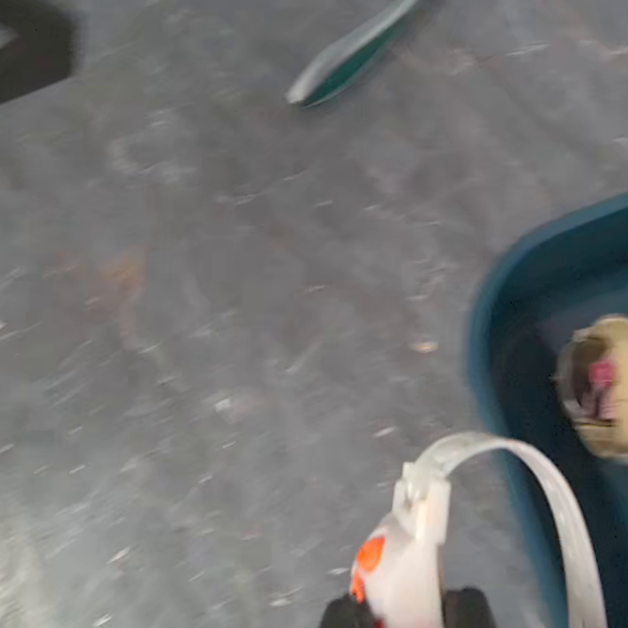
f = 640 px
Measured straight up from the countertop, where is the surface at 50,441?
0.0 centimetres
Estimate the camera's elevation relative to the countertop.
27.4 centimetres
